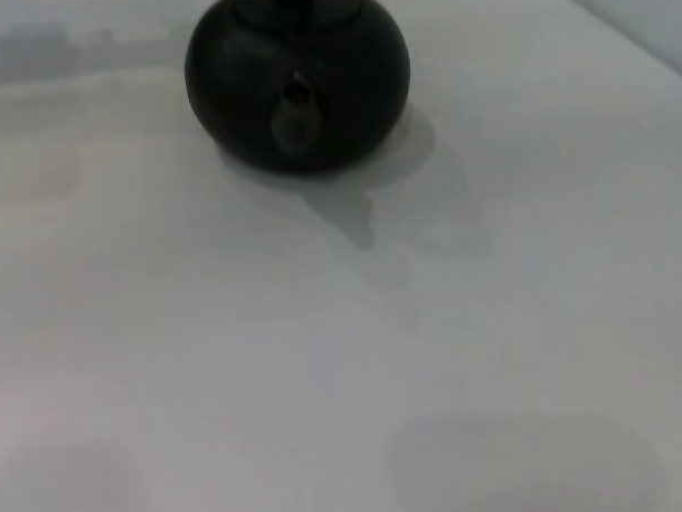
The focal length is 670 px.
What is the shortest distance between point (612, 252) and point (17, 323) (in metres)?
0.297

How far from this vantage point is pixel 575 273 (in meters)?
0.343

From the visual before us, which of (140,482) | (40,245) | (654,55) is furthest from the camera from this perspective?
(654,55)

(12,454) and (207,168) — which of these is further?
(207,168)

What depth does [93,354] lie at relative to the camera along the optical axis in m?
0.308

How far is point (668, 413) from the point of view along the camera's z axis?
28.1 centimetres

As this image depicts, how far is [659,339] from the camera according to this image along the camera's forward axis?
311 mm

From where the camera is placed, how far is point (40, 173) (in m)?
0.411

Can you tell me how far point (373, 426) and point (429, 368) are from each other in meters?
0.039

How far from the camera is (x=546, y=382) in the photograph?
0.962ft

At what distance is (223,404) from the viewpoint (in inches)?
11.29

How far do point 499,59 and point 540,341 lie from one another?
11.10 inches

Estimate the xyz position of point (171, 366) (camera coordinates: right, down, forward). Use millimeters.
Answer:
(-75, 49, 302)

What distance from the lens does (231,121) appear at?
37.1cm

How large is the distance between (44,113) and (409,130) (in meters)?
0.245

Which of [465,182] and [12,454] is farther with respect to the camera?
[465,182]

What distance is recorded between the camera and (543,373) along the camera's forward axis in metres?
0.297

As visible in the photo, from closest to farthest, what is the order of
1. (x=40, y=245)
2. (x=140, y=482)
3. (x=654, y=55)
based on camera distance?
(x=140, y=482), (x=40, y=245), (x=654, y=55)

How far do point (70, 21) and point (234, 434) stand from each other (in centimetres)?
43.9

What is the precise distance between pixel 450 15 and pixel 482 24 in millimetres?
31

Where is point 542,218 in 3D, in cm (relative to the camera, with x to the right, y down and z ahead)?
(11.2, -2.1, 37.6)

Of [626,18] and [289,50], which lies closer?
[289,50]

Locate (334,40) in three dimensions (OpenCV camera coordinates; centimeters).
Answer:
(-0.3, -11.4, 35.9)
